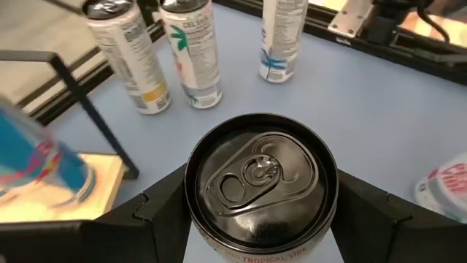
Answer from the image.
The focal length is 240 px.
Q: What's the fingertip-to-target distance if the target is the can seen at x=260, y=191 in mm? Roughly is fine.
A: 25 millimetres
